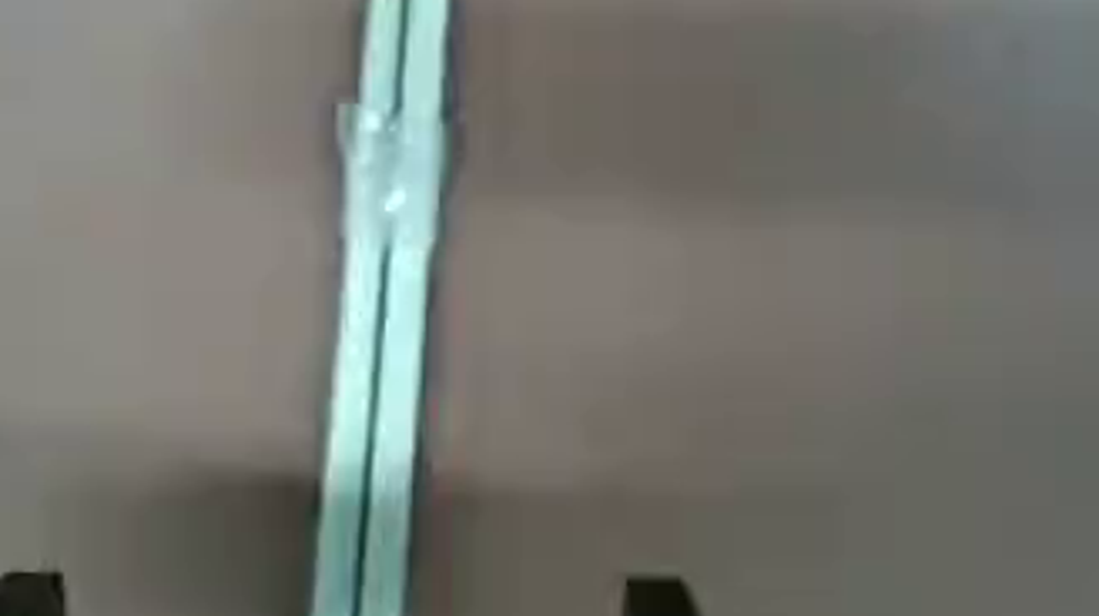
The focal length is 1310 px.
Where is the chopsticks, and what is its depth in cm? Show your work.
Pixel: (383, 423)
Endpoints: (322, 469), (419, 476)
Size in pixels = √((419 - 322)² + (476 - 469)²) = 97 px
Actual size ≈ 1.4 cm
Depth = focal length · actual size / size in pixels = 1310 · 1.4 / 97 = 18.9 cm
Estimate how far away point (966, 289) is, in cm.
18.9
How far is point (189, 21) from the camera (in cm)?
18.5
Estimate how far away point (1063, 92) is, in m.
0.185
